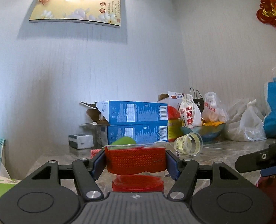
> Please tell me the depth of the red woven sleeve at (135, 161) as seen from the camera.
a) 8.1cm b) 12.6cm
b
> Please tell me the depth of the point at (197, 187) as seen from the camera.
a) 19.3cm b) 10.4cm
a
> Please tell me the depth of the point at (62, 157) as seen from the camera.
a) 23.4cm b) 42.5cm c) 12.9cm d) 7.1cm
b
